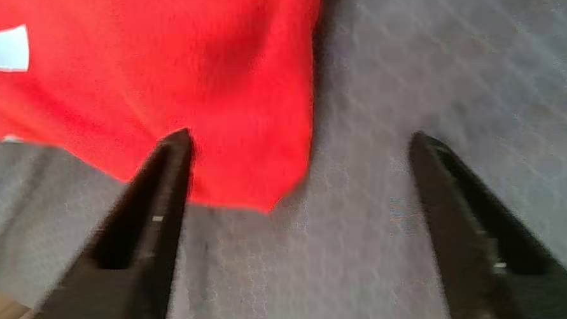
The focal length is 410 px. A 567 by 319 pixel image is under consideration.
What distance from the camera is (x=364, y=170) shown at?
0.136m

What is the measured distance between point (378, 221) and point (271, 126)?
0.160 ft

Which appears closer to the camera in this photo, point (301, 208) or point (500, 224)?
point (500, 224)

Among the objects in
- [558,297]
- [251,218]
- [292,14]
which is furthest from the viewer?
[251,218]

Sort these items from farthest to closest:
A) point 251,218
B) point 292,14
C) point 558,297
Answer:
point 251,218 > point 292,14 > point 558,297

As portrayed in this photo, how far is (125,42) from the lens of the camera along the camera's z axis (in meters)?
0.136

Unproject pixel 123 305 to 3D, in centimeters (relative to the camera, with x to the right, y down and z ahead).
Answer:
(-2.5, 2.3, 6.4)

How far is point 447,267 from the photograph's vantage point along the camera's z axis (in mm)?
89

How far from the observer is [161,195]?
0.287ft

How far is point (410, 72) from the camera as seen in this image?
12.1cm

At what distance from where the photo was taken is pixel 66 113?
15.8 centimetres

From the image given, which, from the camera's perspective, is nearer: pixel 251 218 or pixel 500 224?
pixel 500 224

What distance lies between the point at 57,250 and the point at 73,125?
0.422 feet

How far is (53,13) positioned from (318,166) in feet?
0.363

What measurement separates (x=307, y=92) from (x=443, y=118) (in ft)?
0.136

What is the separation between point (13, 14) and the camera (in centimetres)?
15.0

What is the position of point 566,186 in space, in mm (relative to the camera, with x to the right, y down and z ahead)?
(79, 7, 117)

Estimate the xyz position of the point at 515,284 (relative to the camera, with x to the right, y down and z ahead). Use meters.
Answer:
(0.037, 0.020, 0.067)

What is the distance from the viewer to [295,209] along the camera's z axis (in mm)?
152

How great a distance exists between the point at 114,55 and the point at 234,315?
12.3cm

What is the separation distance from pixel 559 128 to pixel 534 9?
0.033m

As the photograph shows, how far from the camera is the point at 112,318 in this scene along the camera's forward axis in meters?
0.063
